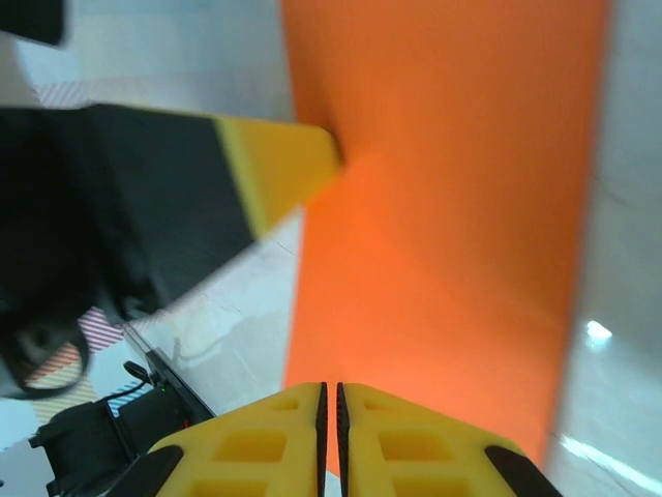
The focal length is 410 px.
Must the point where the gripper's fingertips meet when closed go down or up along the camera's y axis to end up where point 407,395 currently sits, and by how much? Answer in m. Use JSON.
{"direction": "down", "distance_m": 0.018}

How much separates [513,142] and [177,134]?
81mm

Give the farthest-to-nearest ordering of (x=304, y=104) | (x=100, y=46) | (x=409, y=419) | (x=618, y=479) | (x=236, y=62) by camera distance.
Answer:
1. (x=100, y=46)
2. (x=236, y=62)
3. (x=304, y=104)
4. (x=618, y=479)
5. (x=409, y=419)

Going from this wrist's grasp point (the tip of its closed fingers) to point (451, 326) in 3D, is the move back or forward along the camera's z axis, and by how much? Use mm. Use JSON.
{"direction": "forward", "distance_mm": 29}

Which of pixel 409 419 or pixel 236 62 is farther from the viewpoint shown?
pixel 236 62

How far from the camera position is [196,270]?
0.12 meters

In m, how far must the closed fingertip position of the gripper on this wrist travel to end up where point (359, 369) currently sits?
0.08

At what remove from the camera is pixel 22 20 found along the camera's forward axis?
110 mm

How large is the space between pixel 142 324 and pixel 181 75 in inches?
17.01

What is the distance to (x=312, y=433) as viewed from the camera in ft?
0.22

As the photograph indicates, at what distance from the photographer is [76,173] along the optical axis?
0.352 feet

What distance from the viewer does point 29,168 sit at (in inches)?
3.73

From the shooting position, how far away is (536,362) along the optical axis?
0.339 feet

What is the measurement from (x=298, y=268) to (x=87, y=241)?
3.37 inches

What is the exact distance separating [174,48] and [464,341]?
18.4 centimetres

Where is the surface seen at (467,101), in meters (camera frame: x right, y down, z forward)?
(0.032, -0.034, 0.093)

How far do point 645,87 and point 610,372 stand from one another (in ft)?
0.20

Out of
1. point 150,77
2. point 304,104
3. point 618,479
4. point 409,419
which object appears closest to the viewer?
point 409,419

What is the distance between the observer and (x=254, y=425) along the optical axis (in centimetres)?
7.0

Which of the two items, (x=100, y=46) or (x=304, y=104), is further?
(x=100, y=46)

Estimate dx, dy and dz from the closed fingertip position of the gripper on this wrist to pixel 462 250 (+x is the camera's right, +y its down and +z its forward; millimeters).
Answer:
(35, -35, 16)

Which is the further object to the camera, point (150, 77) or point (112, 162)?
point (150, 77)

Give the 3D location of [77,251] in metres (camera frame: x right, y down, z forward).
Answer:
(-0.066, 0.000, 0.108)

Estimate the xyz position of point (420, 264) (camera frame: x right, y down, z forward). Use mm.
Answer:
(28, 4, 122)

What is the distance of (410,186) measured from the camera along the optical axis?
0.12m

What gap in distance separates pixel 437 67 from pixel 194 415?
446 mm

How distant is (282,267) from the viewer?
0.616 feet
